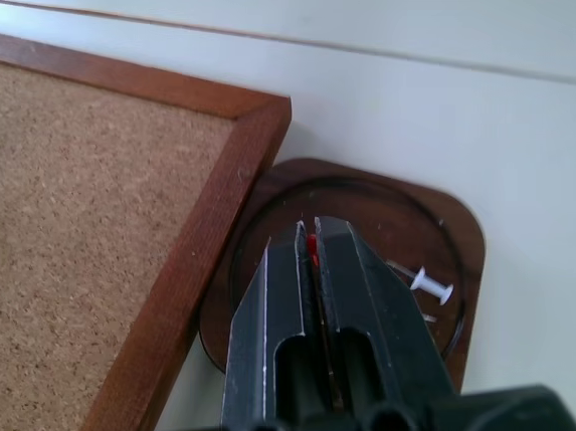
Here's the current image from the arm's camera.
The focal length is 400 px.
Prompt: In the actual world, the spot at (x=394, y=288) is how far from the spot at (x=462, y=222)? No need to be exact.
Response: 8cm

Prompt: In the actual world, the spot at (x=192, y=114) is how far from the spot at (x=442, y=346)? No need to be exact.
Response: 13cm

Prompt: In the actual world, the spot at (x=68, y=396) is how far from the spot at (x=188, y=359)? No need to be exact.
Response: 4cm

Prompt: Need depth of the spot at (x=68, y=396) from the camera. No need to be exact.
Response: 12cm

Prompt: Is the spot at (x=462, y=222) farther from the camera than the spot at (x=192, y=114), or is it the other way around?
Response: The spot at (x=192, y=114)

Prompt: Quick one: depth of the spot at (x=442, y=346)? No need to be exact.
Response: 12cm

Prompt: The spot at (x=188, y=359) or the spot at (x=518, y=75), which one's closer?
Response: The spot at (x=188, y=359)

